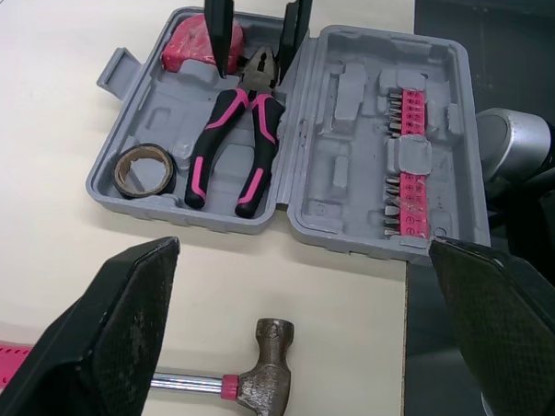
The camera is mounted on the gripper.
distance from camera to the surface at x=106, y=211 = 239 mm.
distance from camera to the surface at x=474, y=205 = 221 mm.
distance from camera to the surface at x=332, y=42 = 306 mm.
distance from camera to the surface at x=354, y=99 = 267 mm.
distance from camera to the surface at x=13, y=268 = 218 mm.
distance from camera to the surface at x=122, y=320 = 63 mm.
